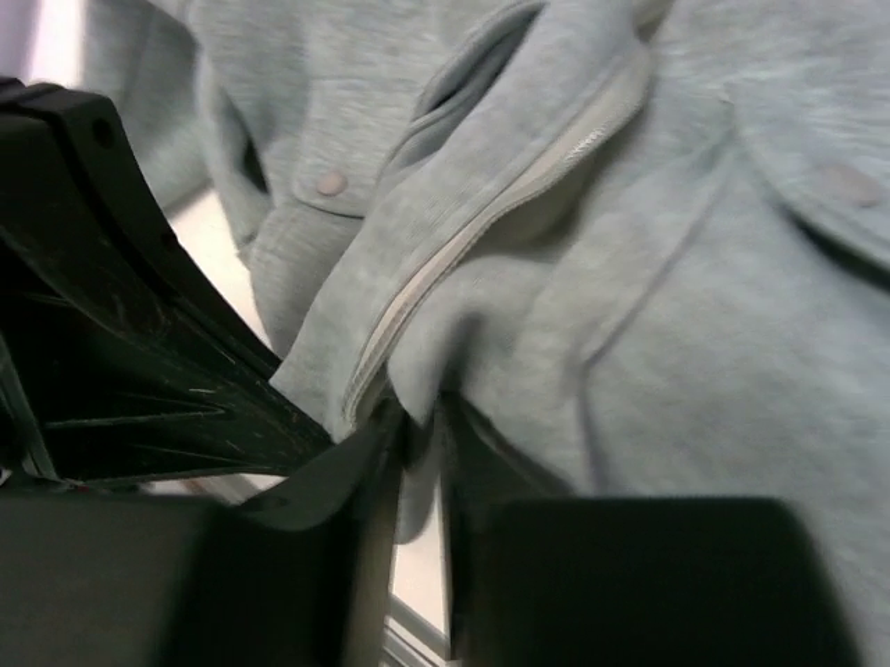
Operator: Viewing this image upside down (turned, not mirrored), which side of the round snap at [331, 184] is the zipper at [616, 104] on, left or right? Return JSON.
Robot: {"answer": "left"}
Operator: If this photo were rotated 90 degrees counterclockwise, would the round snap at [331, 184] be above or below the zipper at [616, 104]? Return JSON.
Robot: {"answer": "below"}
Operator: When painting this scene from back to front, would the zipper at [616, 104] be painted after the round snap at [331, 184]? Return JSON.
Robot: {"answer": "yes"}
